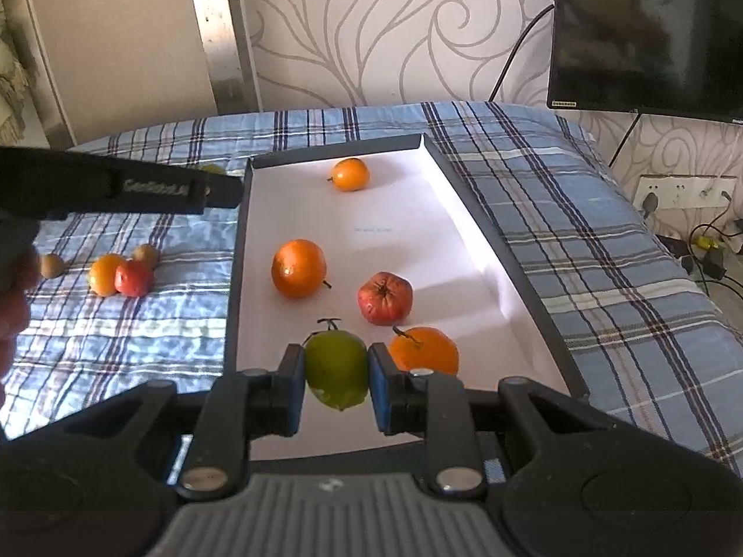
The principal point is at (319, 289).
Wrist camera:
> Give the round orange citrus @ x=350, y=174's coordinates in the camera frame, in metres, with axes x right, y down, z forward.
(0.016, -0.067, 0.394)
